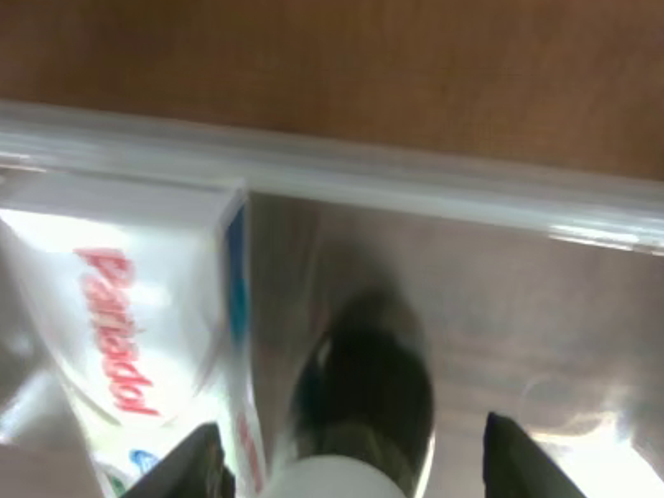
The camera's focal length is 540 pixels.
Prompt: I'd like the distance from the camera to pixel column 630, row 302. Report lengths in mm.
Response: 172 millimetres, roughly.

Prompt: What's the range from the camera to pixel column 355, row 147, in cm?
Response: Maybe 17.6 centimetres.

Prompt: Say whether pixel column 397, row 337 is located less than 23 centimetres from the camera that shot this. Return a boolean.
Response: true

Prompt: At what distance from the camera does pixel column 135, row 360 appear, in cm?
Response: 12.2 centimetres or so.

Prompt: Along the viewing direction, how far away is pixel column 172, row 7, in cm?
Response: Depth: 17.7 centimetres.

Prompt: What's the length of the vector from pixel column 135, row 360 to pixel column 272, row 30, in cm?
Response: Looks like 11.3 centimetres.

